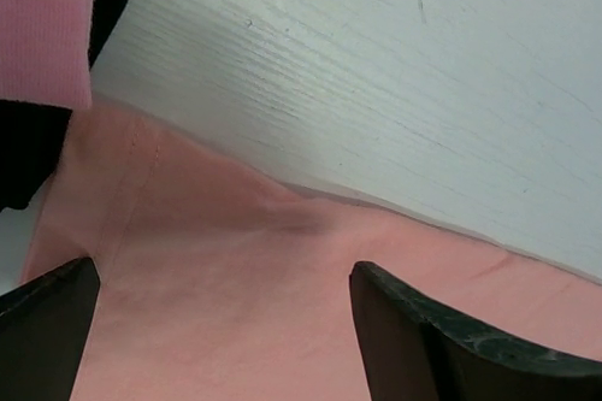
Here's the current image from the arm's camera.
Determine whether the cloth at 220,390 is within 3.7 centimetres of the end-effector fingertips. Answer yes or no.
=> no
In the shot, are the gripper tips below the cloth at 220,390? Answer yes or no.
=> no
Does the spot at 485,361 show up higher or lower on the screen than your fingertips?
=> lower
